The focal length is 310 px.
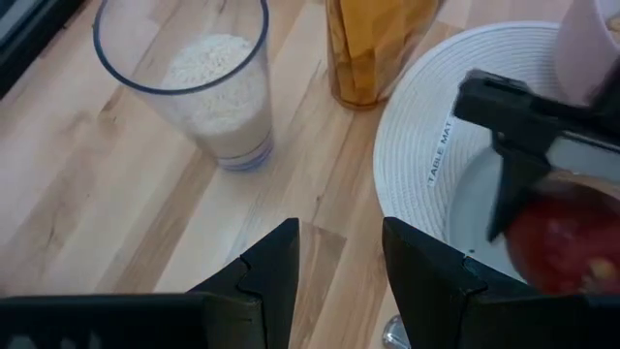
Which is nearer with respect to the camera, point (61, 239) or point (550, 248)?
point (550, 248)

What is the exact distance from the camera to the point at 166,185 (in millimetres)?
282

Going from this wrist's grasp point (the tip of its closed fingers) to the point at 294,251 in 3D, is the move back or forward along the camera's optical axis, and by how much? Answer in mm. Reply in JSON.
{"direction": "back", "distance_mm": 22}

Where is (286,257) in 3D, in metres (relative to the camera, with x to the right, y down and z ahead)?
(-0.007, 0.020, 0.078)

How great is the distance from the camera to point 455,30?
0.34m

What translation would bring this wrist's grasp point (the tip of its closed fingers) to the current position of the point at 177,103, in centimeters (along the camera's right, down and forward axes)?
(-7.6, -5.5, 4.1)

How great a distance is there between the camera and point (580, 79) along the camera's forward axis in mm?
262

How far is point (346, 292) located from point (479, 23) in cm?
32.4

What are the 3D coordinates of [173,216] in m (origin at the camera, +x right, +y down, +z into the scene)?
(-0.122, 0.034, 0.273)

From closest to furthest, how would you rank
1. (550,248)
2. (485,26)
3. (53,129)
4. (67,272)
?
(550,248) < (67,272) < (53,129) < (485,26)

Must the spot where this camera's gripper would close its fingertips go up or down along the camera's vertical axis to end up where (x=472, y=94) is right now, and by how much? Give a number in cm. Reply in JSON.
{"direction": "up", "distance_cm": 6.2}

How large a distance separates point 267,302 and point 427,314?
39 millimetres

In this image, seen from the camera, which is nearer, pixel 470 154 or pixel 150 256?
pixel 150 256

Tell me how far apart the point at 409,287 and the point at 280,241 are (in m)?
0.04

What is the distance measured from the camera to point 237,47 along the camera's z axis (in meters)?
0.21

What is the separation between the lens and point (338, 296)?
25.5cm

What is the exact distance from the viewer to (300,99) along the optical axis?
0.31 m

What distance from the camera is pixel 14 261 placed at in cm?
25.9

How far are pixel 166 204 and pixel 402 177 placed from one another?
8.39 inches

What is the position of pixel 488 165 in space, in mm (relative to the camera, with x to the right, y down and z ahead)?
(155, -11, 274)

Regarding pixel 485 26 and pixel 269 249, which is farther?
pixel 485 26

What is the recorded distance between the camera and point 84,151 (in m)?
0.29

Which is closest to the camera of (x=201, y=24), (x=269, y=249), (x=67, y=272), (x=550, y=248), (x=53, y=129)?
(x=269, y=249)

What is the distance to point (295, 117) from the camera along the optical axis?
1.004 feet

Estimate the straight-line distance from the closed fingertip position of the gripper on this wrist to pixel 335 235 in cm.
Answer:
16.4

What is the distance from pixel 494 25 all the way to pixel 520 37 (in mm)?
30

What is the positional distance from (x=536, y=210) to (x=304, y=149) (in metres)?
0.18
